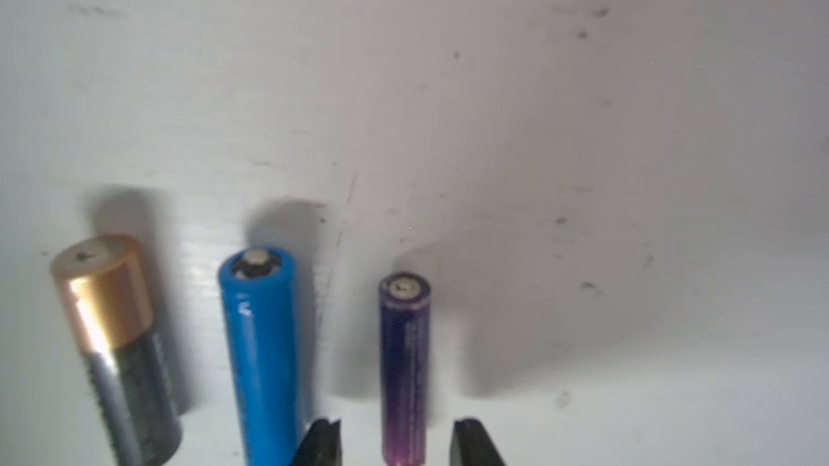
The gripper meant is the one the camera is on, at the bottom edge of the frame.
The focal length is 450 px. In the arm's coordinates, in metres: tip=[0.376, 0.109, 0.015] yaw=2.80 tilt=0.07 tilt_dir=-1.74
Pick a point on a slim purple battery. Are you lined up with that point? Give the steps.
Slim purple battery: at (404, 370)
Where the gripper would land: (386, 439)
Error right in the image ≈ 0.003 m
Error up in the image ≈ 0.018 m
Image right, in the arm's axes = (cos(yaw), sin(yaw)) = (cos(2.80), sin(2.80)) = (-0.942, 0.335)
Image up, in the arm's axes = (-sin(yaw), cos(yaw)) = (-0.335, -0.942)
Move = error right × image right + error up × image up = 0.003 × (-0.942, 0.335) + 0.018 × (-0.335, -0.942) = (-0.009, -0.016) m
Goal = tip + move = (0.376, 0.109) + (-0.009, -0.016) = (0.367, 0.093) m
Distance to move = √((-0.009)² + (-0.016)²) = 0.018 m
Lined up (within 0.02 m)? 0.018 < 0.02, so yes
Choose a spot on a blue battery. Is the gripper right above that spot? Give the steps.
Blue battery: at (265, 367)
Where the gripper would land: (386, 439)
Error right in the image ≈ -0.023 m
Error up in the image ≈ 0.023 m
Image right, in the arm's axes = (cos(yaw), sin(yaw)) = (cos(2.80), sin(2.80)) = (-0.942, 0.335)
Image up, in the arm's axes = (-sin(yaw), cos(yaw)) = (-0.335, -0.942)
Move = error right × image right + error up × image up = -0.023 × (-0.942, 0.335) + 0.023 × (-0.335, -0.942) = (0.014, -0.029) m
Goal = tip + move = (0.376, 0.109) + (0.014, -0.029) = (0.390, 0.080) m
Distance to move = √(0.014² + (-0.029)²) = 0.032 m
Lined up (within 0.02 m)? 0.032 ≥ 0.02, so no
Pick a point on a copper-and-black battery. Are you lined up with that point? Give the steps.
Copper-and-black battery: at (120, 351)
Where the gripper would land: (386, 439)
Error right in the image ≈ -0.050 m
Error up in the image ≈ 0.025 m
Image right, in the arm's axes = (cos(yaw), sin(yaw)) = (cos(2.80), sin(2.80)) = (-0.942, 0.335)
Image up, in the arm's axes = (-sin(yaw), cos(yaw)) = (-0.335, -0.942)
Move = error right × image right + error up × image up = -0.050 × (-0.942, 0.335) + 0.025 × (-0.335, -0.942) = (0.039, -0.040) m
Goal = tip + move = (0.376, 0.109) + (0.039, -0.040) = (0.415, 0.069) m
Distance to move = √(0.039² + (-0.040)²) = 0.056 m
Lined up (within 0.02 m)? 0.056 ≥ 0.02, so no
